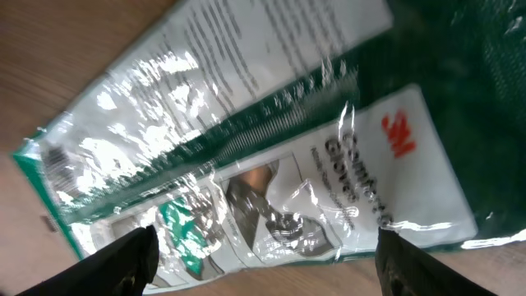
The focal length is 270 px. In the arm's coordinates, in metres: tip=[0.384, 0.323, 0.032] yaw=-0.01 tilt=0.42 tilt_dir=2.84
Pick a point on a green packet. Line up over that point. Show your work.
Green packet: pixel (256, 155)
Going straight down, the gripper lands at: (291, 198)
Offset right in the picture ≈ -0.018 m
Offset up in the picture ≈ 0.019 m
Picture right, in the arm's axes = (cos(yaw), sin(yaw)) = (cos(-0.01), sin(-0.01)) = (1.000, -0.010)
Picture up, in the arm's axes = (-sin(yaw), cos(yaw)) = (0.010, 1.000)
Move = offset right * picture right + offset up * picture up = -0.018 * (1.000, -0.010) + 0.019 * (0.010, 1.000) = (-0.018, 0.019) m
Target = tip + move = (0.384, 0.323) + (-0.018, 0.019) = (0.366, 0.342) m
Length of the move = sqrt((-0.018)^2 + 0.019^2) = 0.026 m
Lined up to begin with (within 0.02 m)? 0.026 >= 0.02, so no
